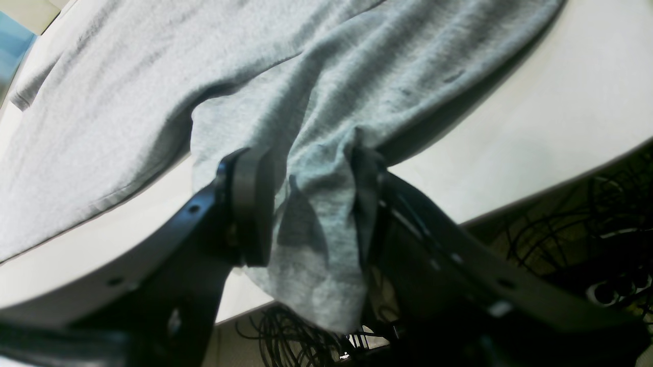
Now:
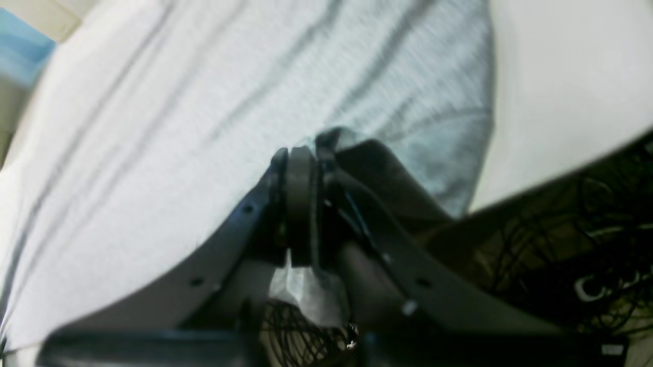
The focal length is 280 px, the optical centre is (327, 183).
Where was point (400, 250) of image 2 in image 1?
on the gripper
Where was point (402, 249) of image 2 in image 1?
on the gripper
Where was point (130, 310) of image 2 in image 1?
on the gripper
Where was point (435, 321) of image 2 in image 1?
on the gripper
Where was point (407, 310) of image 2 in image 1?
on the gripper
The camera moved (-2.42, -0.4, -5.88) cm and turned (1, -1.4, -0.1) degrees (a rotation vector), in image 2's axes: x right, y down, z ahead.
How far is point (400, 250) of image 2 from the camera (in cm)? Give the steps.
Match in image 1: it moves with the camera, so can't triangulate
Estimated depth ~ 6.8 cm
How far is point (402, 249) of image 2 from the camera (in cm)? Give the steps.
Match in image 1: it moves with the camera, so can't triangulate
Estimated depth ~ 6.8 cm
